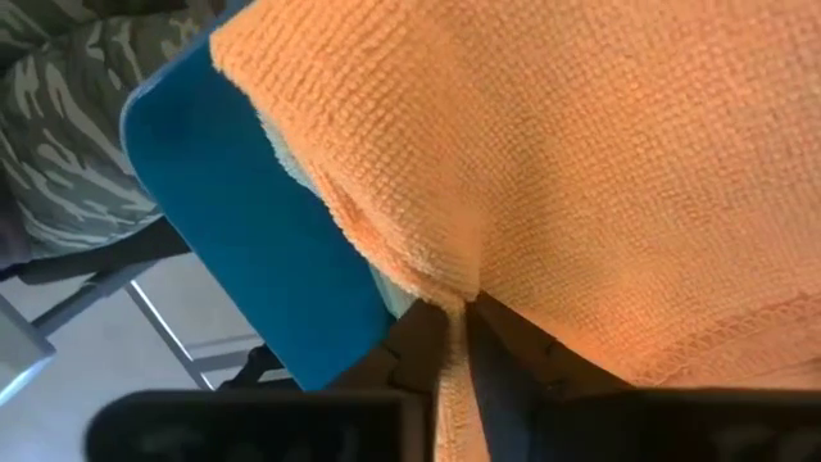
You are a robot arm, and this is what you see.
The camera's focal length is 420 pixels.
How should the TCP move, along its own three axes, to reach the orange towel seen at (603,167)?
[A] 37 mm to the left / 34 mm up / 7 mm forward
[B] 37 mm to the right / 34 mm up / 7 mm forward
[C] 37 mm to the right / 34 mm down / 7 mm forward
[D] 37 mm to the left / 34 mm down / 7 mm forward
B
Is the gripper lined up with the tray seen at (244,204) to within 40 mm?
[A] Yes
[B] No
B
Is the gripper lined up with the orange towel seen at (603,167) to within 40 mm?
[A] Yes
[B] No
B
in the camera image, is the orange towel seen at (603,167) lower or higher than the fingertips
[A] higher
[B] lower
A
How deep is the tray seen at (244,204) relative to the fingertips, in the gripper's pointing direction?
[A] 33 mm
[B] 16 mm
A
